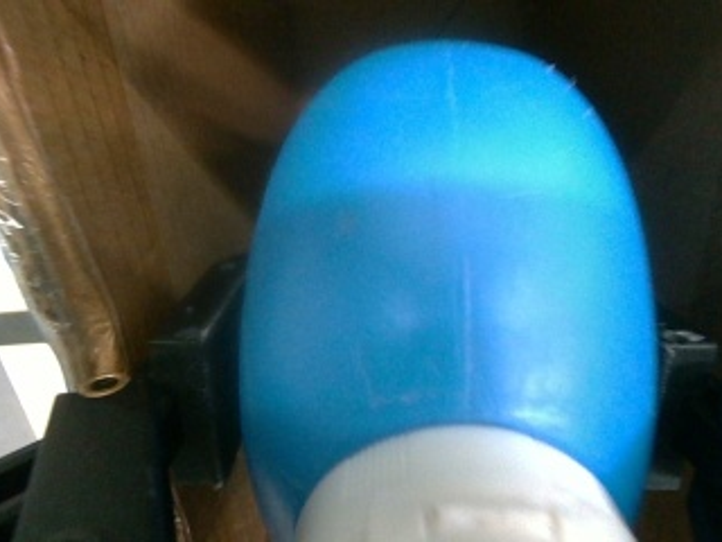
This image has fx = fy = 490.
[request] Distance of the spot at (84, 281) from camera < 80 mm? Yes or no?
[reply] Yes.
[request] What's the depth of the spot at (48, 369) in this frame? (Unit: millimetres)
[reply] 291 mm.
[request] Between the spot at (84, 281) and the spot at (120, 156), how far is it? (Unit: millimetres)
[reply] 20 mm.
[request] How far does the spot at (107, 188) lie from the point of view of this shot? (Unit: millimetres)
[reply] 67 mm.
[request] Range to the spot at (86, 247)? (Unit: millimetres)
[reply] 62 mm.
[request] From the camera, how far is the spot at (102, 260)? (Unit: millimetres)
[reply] 65 mm.
